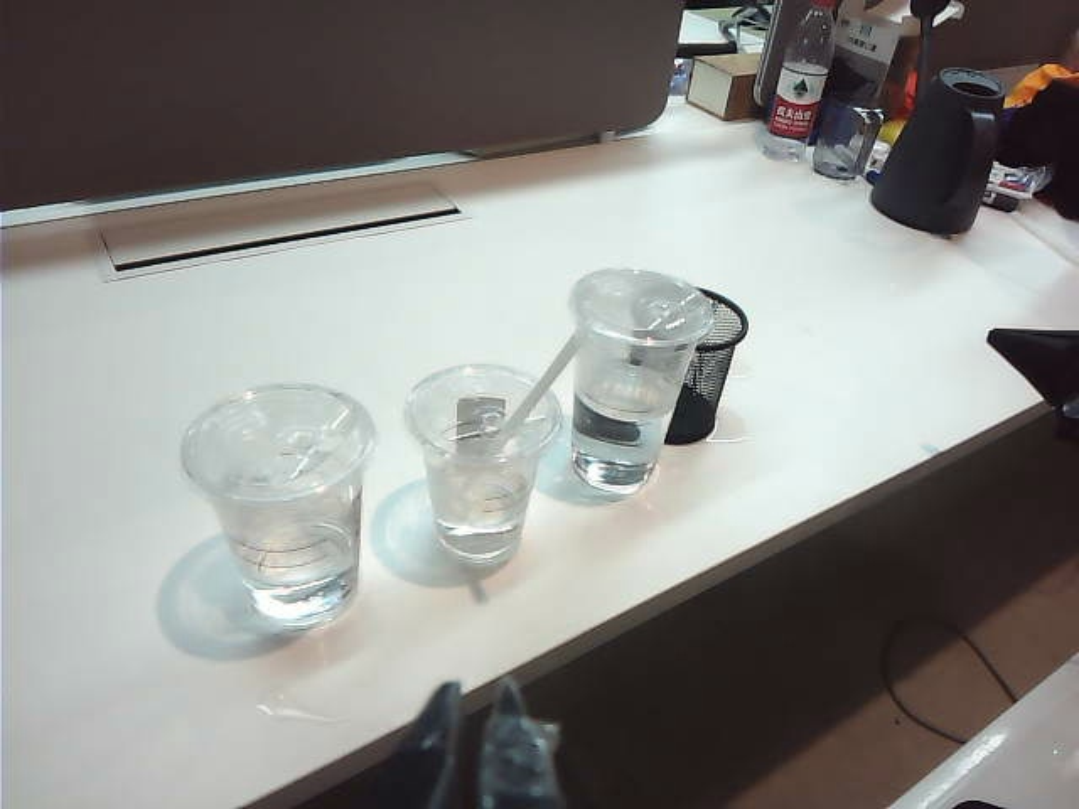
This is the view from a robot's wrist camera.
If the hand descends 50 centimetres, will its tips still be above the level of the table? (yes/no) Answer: No.
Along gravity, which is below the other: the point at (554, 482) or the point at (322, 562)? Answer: The point at (554, 482).
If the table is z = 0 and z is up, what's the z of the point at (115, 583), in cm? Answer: ~0.0 centimetres.
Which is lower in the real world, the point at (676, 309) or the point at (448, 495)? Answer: The point at (448, 495).
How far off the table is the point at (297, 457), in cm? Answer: ~12.2 centimetres.
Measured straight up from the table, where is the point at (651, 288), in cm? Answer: ~15.2 centimetres.
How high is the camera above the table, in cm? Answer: ~40.1 centimetres.
